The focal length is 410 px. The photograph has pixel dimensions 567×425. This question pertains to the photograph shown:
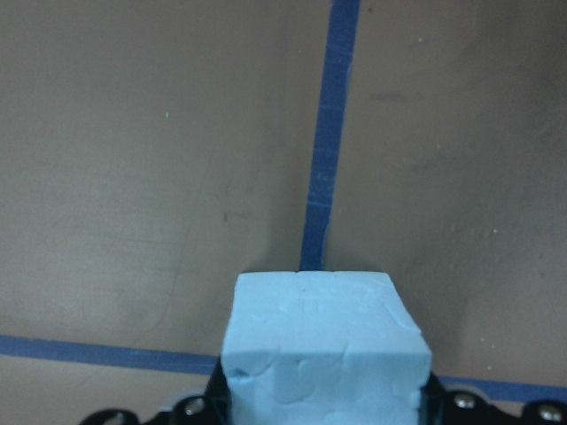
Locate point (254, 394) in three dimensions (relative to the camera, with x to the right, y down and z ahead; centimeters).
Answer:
(-0.8, 5.0, 11.4)

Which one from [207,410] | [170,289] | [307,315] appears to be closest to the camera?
[207,410]

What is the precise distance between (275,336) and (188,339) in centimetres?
7.2

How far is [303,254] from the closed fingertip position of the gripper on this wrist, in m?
0.041

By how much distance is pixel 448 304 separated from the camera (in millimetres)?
171

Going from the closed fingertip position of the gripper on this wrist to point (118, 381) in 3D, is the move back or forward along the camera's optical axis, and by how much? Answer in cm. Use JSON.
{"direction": "forward", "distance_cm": 2.1}

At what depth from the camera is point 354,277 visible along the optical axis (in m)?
0.155

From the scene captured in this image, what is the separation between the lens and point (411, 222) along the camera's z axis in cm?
16.3

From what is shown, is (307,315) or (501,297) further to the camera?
(501,297)

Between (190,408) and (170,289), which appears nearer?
(190,408)

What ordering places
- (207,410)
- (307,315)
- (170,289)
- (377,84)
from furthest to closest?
(170,289), (377,84), (307,315), (207,410)

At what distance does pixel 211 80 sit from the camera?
15.0 cm

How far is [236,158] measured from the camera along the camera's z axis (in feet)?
0.514

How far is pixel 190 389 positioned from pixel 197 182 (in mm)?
93

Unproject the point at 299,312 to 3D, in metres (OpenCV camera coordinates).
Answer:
(0.004, 0.032, 0.129)

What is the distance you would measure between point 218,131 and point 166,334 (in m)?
0.088

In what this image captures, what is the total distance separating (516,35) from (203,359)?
176 millimetres

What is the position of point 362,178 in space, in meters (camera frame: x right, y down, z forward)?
(0.030, -0.013, 0.158)

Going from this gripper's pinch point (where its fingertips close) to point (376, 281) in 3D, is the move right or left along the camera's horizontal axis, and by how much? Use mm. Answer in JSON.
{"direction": "right", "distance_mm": 22}

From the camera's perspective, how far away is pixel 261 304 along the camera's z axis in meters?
0.135

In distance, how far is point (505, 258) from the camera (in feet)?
0.545

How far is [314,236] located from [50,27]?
0.122 meters

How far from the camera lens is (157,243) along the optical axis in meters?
0.165

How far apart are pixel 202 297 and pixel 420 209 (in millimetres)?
95

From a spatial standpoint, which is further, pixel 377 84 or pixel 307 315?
pixel 377 84

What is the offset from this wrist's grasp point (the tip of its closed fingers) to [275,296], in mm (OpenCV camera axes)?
(-15, -29, -20)

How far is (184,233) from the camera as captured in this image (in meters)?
0.164
